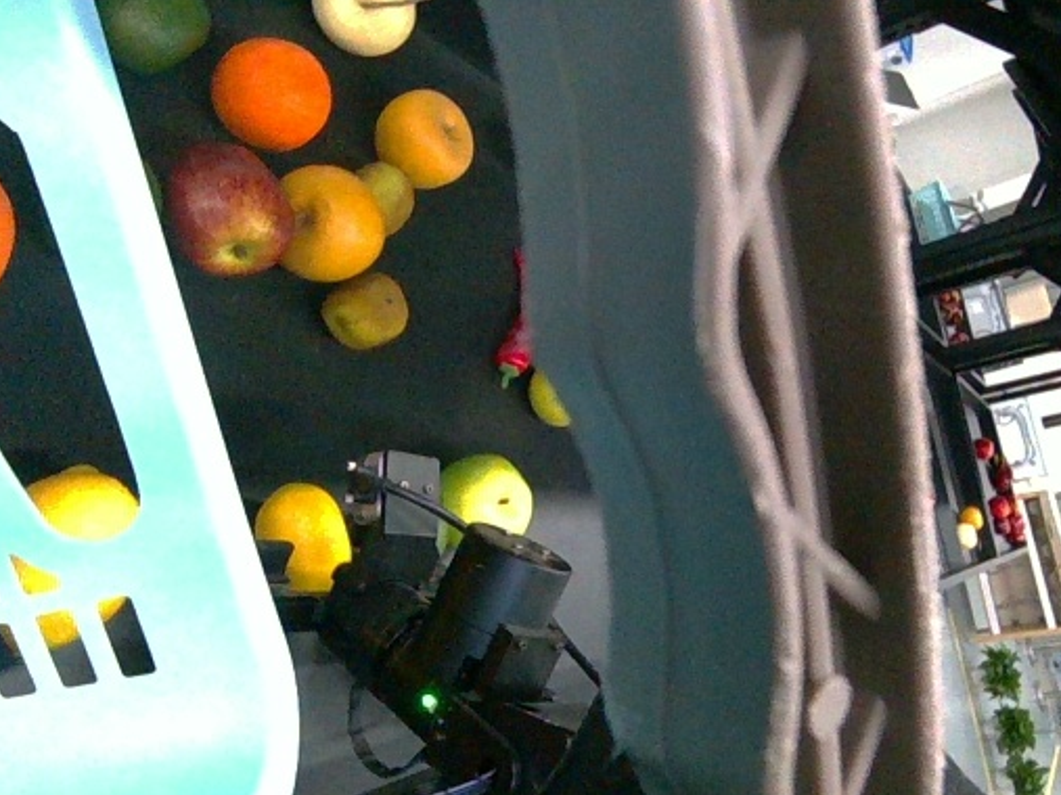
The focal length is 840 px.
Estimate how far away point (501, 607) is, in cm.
41.4
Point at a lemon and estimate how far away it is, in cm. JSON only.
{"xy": [300, 515], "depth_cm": 50.2}
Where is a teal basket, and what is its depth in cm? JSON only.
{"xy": [137, 770], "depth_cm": 20.7}
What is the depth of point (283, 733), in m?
0.21
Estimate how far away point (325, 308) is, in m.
0.61
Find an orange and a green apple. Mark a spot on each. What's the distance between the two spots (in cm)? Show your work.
Orange: at (266, 86), depth ~ 55.7 cm
Green apple: at (486, 488), depth ~ 64.1 cm
Offset across the image ~ 30.8 cm
Depth offset = 64.1 - 55.7 = 8.4 cm
Distance = sqrt(offset across the image**2 + depth offset**2) = sqrt(30.8**2 + 8.4**2) = 31.9 cm
